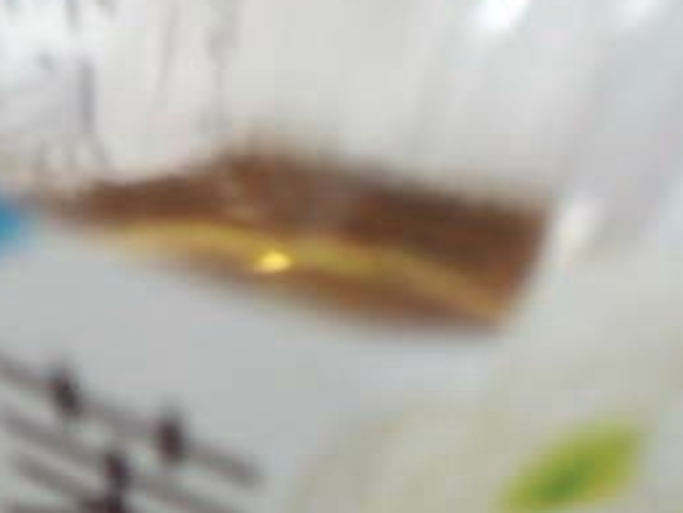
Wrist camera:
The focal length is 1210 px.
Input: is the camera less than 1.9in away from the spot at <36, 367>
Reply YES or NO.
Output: NO.
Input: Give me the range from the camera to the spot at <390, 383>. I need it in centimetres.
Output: 10.4cm.
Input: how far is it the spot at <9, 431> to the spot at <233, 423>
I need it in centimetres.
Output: 1.6cm.
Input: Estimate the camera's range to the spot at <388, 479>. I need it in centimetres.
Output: 8.9cm.
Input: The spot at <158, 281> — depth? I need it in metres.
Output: 0.097m.
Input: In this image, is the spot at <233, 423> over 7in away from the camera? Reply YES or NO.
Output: NO.
